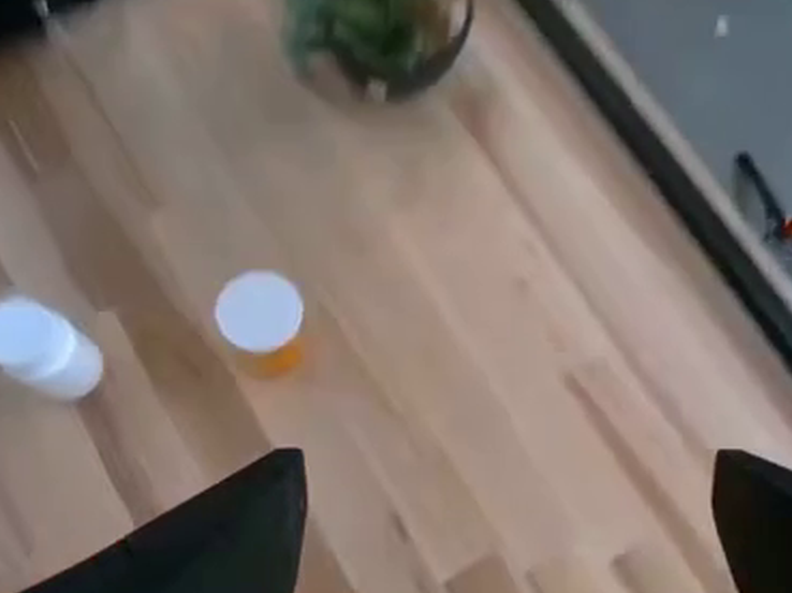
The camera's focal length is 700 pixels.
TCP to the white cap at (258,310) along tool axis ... 260 millimetres
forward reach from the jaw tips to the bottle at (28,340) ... 232 millimetres
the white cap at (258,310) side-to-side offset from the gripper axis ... 115 millimetres left
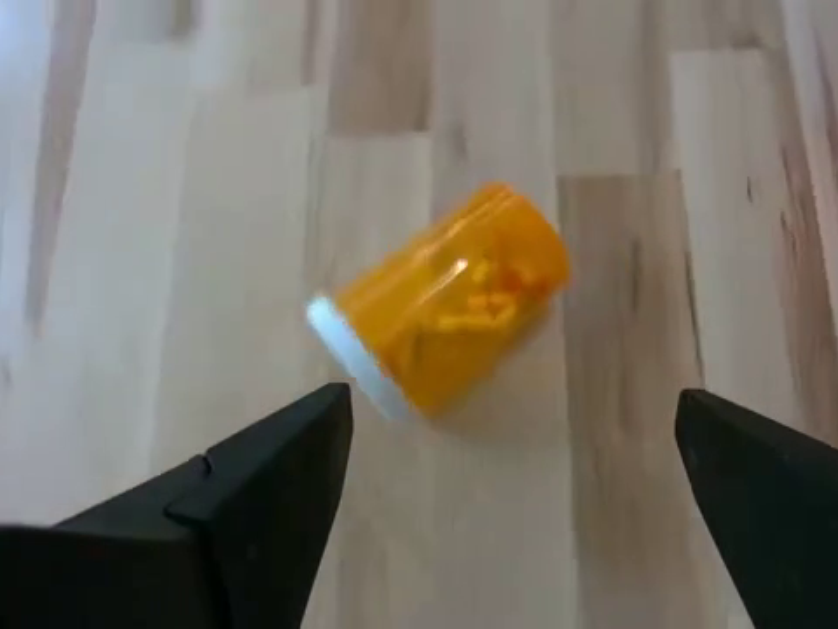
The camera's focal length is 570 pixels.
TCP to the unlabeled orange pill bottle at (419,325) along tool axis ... 42 millimetres
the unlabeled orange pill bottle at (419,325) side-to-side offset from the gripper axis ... 24 millimetres left
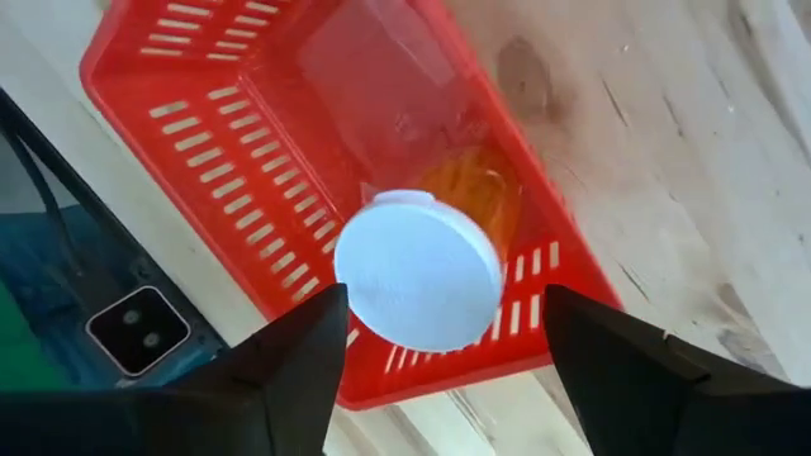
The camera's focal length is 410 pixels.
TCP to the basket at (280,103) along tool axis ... 88 millimetres
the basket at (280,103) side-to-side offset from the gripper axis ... 67 millimetres left
